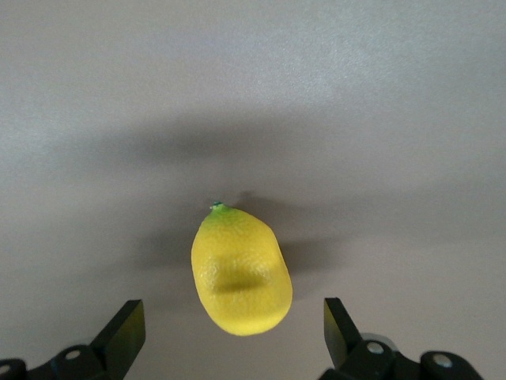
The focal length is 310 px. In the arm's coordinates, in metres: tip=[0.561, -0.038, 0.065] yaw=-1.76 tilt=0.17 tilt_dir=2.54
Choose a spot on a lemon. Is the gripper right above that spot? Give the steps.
Lemon: at (241, 273)
Spot straight below the gripper: (238, 285)
Offset right in the image ≈ 0.002 m
Offset up in the image ≈ 0.006 m
Image right, in the arm's axes = (cos(yaw), sin(yaw)) = (cos(-1.76), sin(-1.76)) = (-0.188, -0.982)
Image up, in the arm's axes = (-sin(yaw), cos(yaw)) = (0.982, -0.188)
Move = offset right · image right + offset up · image up = 0.002 · (-0.188, -0.982) + 0.006 · (0.982, -0.188) = (0.006, -0.003) m
Target = tip + move = (0.561, -0.038) + (0.006, -0.003) = (0.567, -0.041) m
Length of the move = √(0.006² + (-0.003)²) = 0.007 m
Lined up (within 0.02 m)? 0.007 < 0.02, so yes
